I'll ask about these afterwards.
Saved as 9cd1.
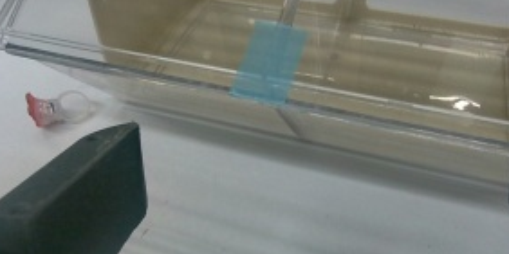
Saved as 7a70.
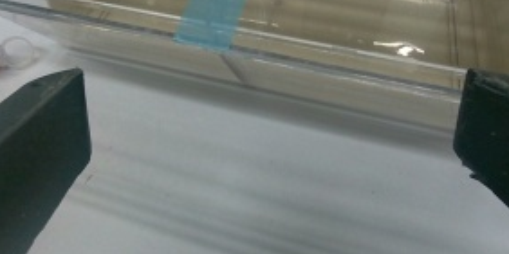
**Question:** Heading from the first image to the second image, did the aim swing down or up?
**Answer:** down

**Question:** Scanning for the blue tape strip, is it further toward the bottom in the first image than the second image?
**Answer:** yes

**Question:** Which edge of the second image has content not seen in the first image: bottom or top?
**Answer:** bottom

